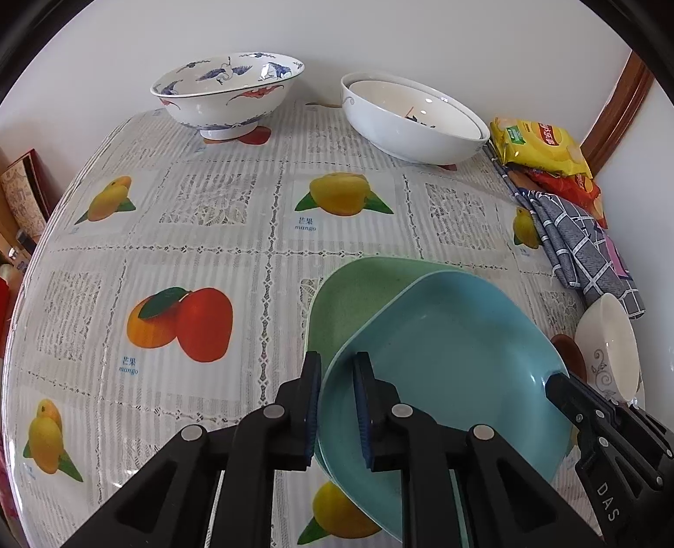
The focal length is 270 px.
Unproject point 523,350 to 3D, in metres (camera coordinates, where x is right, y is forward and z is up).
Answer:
(0.121, 0.138, -0.047)

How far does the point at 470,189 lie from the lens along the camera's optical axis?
0.950 feet

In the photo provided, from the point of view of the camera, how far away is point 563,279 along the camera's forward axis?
0.239 metres

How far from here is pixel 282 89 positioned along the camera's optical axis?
0.752 feet

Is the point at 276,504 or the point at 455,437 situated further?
the point at 276,504

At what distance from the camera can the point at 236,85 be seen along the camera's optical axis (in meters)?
0.290

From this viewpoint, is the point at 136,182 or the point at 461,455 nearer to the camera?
the point at 461,455

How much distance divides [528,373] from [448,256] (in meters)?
0.124

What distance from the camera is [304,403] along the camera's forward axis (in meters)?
0.080

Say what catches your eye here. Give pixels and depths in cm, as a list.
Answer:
- green plate [353,294]: 15.3 cm

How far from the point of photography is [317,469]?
0.409 ft

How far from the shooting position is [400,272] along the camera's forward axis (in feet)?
0.533

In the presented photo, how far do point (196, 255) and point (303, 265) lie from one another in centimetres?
8.4

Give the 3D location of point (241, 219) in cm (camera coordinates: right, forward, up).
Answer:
(-7.8, 20.8, 4.5)

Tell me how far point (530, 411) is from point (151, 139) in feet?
1.564

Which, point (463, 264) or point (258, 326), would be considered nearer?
point (258, 326)

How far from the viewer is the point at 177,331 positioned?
153 mm

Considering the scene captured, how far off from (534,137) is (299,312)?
0.447m
